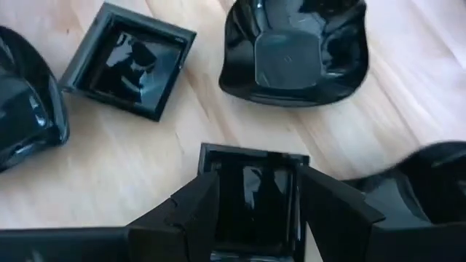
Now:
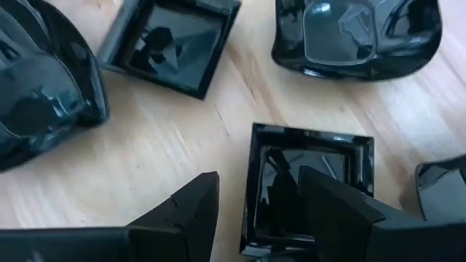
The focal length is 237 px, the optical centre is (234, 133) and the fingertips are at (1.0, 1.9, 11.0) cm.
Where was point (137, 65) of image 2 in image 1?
[101, 88]
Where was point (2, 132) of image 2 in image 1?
out of view
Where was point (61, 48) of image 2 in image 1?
[26, 71]
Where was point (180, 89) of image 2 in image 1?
[138, 111]
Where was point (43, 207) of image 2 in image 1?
[6, 220]
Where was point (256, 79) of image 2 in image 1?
[211, 101]
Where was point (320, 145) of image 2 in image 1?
[264, 162]
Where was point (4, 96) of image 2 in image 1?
out of view
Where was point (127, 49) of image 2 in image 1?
[91, 73]
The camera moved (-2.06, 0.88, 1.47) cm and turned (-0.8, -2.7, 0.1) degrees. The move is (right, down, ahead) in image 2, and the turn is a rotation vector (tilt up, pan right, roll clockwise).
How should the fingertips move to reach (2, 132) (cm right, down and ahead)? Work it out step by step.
Match in image 1: out of view, so can't triangulate
Depth ≈ 10.5 cm
Right of the camera = (x - centre x) · depth / focal length = (2 - 234) · 10.5 / 237 = -10.3 cm
Down from the camera = (y - centre y) · depth / focal length = (132 - 133) · 10.5 / 237 = 0.0 cm
From the fingertips = (right, down, depth) - fingertips = (-10.3, 0.0, 10.5) - (1.0, 1.9, 11.0) = (-11.3, -1.9, -0.5) cm
Between the fingers? no
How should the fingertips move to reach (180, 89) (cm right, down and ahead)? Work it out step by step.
Match in image 1: (138, 111)
Lens distortion: small
With the camera's turn undone = (138, 111) rotated by (0.8, 2.7, -0.1) degrees = (151, 108)
Shift in x = 151 - 180 = -29 px
Pixels from centre = 151 - 234 = -83 px
Depth = (focal length · move right - pixels from centre · move ahead) / shift = (237 · (-2.06) - (-83) · 1.47) / (-29) = (-488.22 - (-122.01)) / (-29) = -366.21 / (-29) = 12.6 cm
Right of the camera = (x - centre x) · depth / focal length = (180 - 234) · 12.6 / 237 = -2.9 cm
Down from the camera = (y - centre y) · depth / focal length = (89 - 133) · 12.6 / 237 = -2.3 cm
From the fingertips = (right, down, depth) - fingertips = (-2.9, -2.3, 12.6) - (1.0, 1.9, 11.0) = (-3.9, -4.2, 1.6) cm
Between the fingers? no
